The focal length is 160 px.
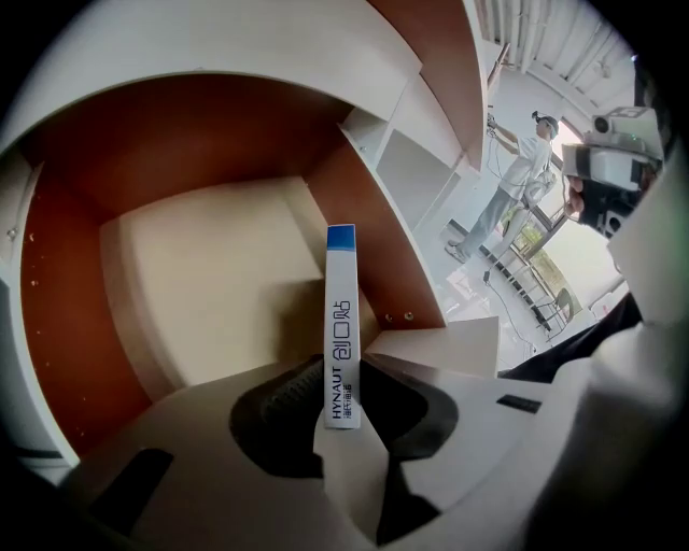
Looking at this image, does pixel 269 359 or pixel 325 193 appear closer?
pixel 269 359

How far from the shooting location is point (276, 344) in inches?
5.95

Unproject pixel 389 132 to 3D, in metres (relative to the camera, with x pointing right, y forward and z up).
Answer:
(0.050, 0.139, 0.155)

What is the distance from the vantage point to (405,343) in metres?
0.175

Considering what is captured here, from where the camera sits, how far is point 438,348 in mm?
136

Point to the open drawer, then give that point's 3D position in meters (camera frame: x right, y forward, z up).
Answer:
[204, 274], at (-0.131, 0.128, 0.001)

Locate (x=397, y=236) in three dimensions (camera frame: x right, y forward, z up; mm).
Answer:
(58, 163, 42)

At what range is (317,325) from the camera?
18.2 cm

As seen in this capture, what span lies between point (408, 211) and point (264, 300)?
0.659m

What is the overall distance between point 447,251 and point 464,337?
1813mm

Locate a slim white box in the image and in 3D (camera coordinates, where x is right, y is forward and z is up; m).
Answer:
(339,312), at (-0.002, 0.102, -0.023)

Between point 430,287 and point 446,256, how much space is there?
1701 millimetres

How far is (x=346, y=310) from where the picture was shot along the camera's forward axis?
10.3cm

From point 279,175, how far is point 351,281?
194mm

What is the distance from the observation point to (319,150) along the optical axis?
0.603 ft

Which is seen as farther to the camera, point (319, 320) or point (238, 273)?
point (319, 320)

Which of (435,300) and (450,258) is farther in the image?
(450,258)

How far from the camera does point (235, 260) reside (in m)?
0.148

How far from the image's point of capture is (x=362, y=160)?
0.153 metres
